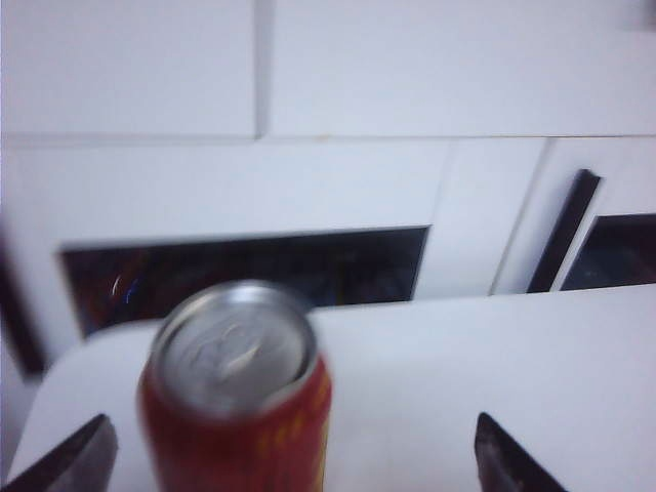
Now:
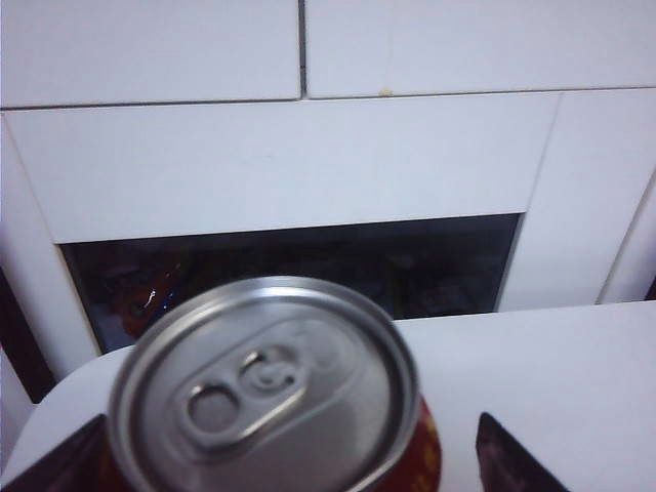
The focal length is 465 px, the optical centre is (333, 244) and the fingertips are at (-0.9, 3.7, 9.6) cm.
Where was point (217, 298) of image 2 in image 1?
[204, 297]
